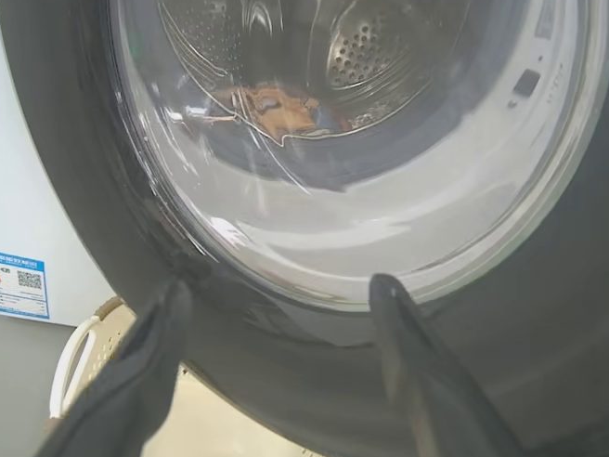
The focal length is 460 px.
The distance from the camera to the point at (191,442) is 51.9 centimetres.
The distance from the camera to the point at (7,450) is 45.2 centimetres.
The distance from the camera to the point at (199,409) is 55.1 centimetres.
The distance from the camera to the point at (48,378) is 51.7 centimetres.
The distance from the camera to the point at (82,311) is 53.4 centimetres.
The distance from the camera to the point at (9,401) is 48.6 centimetres.
